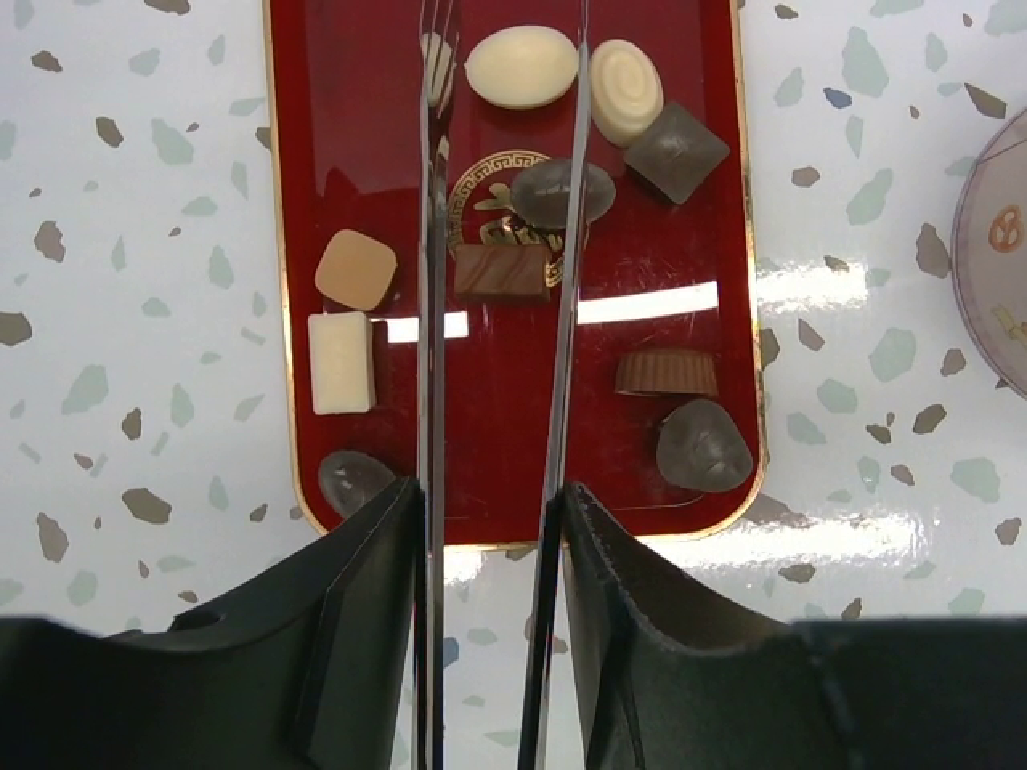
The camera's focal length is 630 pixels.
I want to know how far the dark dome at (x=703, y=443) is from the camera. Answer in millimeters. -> 214
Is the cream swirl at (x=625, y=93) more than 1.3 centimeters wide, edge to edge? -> Yes.
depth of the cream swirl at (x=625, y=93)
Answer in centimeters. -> 22.0
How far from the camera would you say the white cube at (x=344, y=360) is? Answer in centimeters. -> 22.4
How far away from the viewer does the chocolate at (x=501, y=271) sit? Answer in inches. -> 8.7
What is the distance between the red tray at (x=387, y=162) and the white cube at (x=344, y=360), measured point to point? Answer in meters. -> 0.079
